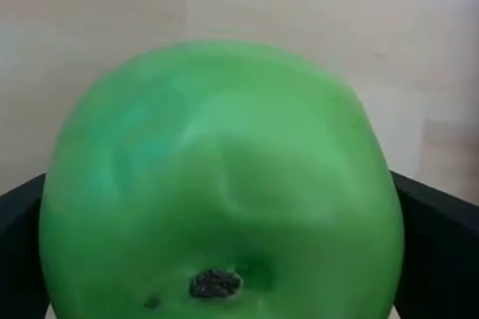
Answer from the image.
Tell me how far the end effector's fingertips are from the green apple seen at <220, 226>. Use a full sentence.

From the end effector fingertips to the green apple seen at <220, 226> it is 42 millimeters.

